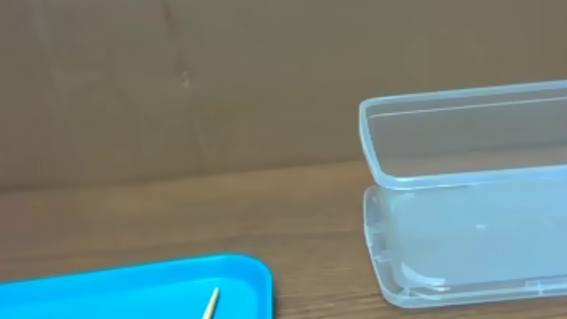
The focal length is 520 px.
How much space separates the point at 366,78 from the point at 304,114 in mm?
85

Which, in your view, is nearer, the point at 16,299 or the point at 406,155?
the point at 16,299

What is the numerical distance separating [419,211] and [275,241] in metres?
0.175

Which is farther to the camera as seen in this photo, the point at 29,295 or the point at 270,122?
the point at 270,122

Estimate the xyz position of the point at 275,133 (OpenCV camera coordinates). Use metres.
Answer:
(-0.008, -0.032, 0.639)

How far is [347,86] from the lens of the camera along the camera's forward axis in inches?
24.02

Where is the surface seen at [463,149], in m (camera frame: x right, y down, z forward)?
(0.178, -0.010, 0.499)

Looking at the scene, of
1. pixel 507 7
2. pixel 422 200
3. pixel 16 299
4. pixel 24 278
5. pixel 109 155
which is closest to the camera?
pixel 422 200

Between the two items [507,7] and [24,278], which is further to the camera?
[507,7]

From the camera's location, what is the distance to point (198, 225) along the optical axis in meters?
0.541

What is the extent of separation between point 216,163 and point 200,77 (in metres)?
0.110

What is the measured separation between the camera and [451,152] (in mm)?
501

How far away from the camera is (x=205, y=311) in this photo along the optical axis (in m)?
0.402

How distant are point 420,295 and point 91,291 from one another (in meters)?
0.274

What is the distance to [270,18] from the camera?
582 mm

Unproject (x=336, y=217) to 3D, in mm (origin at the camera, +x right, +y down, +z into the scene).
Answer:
(54, 59, 520)

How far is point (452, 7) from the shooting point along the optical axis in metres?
0.565

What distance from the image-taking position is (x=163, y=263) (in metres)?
0.447

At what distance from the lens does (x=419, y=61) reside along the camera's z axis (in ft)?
1.944

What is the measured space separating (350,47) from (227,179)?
215mm

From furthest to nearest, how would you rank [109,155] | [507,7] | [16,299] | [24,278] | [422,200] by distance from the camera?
[109,155] → [507,7] → [24,278] → [16,299] → [422,200]

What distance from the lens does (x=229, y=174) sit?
654 millimetres

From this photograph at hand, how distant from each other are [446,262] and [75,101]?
0.468 m
